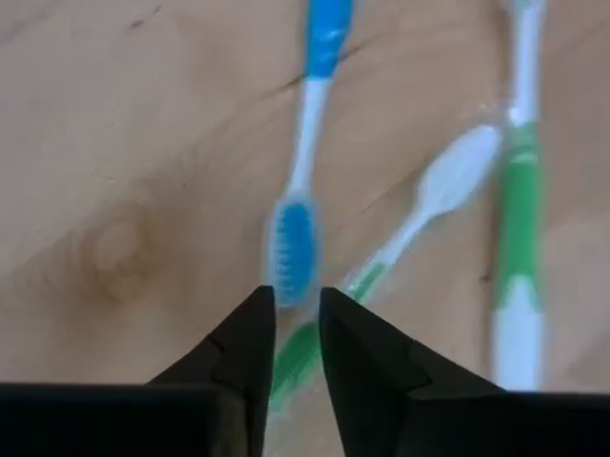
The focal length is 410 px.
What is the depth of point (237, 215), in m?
0.121
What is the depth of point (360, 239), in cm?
12.9
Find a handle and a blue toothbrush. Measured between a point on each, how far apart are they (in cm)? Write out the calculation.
Handle: at (324, 38), depth ≈ 12.0 cm
Blue toothbrush: at (294, 246), depth ≈ 12.3 cm
Difference across the image ≈ 6.2 cm
Depth difference = 12.3 - 12.0 = 0.3 cm
Total distance = √(difference across the image² + depth difference²) = √(6.2² + 0.3²) = 6.2 cm
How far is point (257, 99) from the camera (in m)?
0.119
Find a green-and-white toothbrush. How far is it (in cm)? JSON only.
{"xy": [520, 311], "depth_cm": 14.3}
